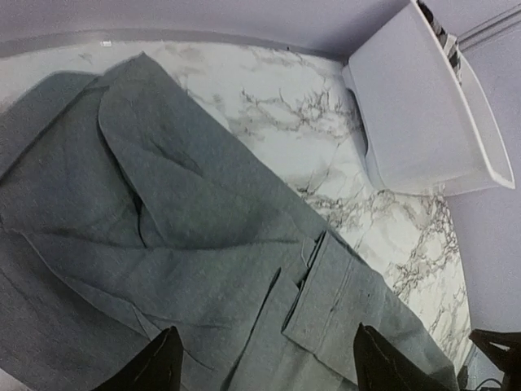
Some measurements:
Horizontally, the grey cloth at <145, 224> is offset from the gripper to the left.
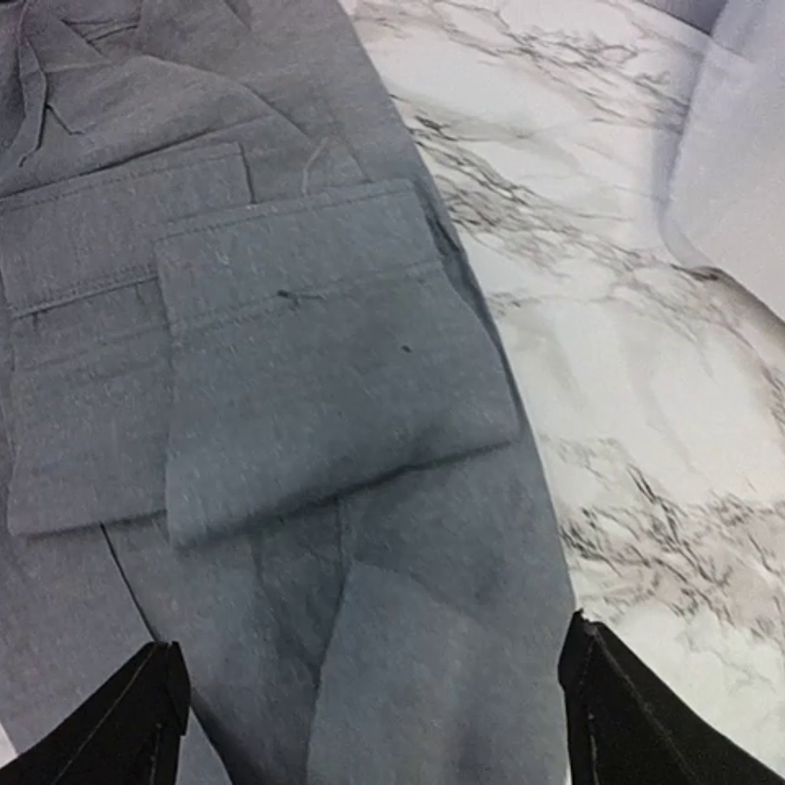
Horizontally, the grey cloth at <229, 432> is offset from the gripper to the left.
